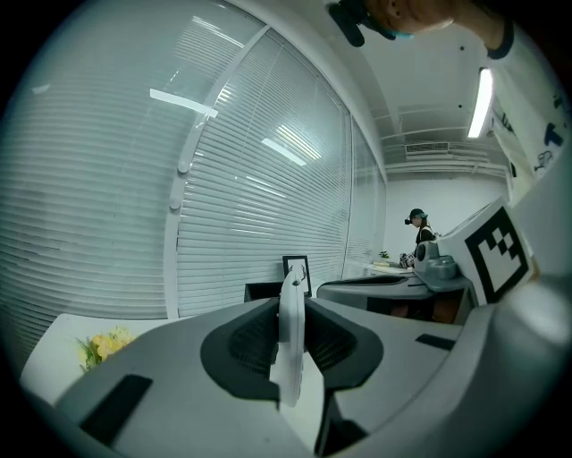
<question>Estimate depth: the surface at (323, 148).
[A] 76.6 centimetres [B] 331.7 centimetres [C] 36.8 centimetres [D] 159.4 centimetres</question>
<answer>[A] 76.6 centimetres</answer>
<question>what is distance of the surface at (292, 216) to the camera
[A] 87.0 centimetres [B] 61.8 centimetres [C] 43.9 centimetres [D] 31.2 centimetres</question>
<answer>[B] 61.8 centimetres</answer>
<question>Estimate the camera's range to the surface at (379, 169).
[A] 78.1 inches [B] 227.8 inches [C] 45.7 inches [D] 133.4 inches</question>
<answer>[A] 78.1 inches</answer>
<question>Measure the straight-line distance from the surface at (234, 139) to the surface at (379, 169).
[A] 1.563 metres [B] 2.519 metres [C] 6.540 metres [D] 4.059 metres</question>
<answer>[B] 2.519 metres</answer>
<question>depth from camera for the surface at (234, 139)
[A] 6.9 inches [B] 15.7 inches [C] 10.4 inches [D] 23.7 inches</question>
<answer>[B] 15.7 inches</answer>
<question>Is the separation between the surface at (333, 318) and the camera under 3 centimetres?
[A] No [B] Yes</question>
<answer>[A] No</answer>
